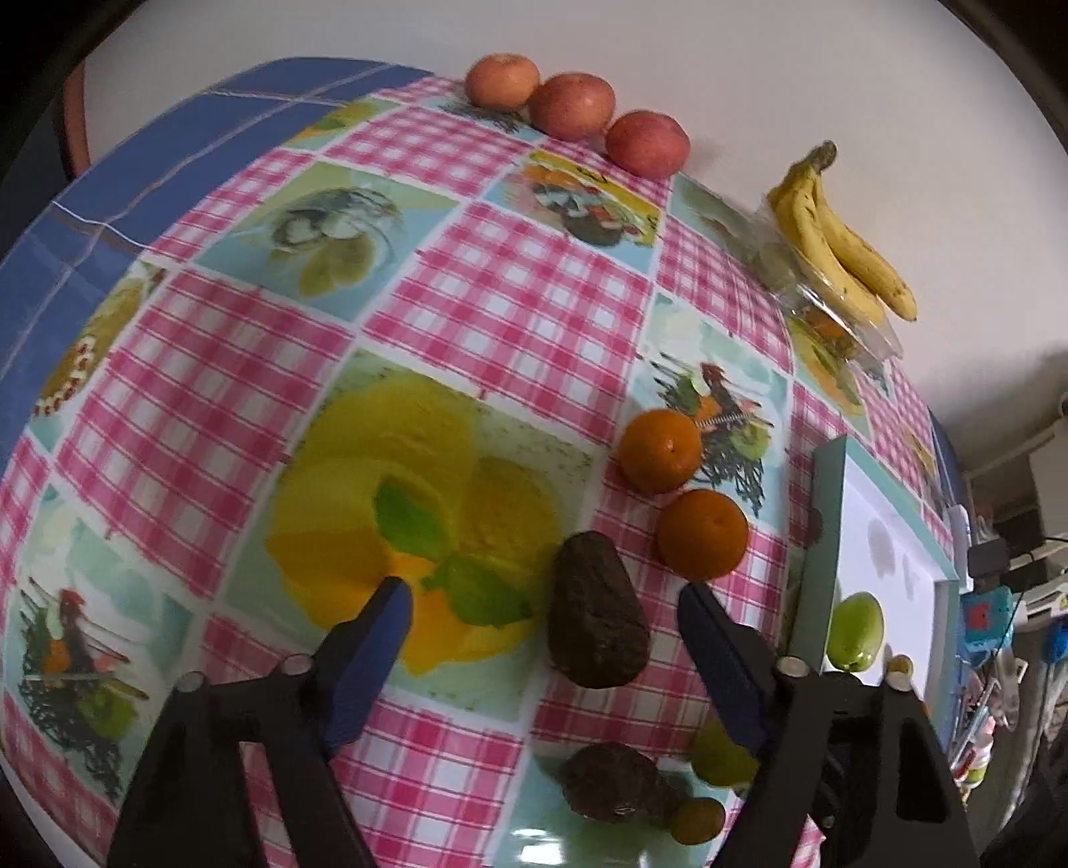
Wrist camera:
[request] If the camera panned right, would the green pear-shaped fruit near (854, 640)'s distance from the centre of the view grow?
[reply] No.
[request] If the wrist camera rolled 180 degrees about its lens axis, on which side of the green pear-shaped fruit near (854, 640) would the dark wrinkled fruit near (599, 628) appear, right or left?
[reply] Right.
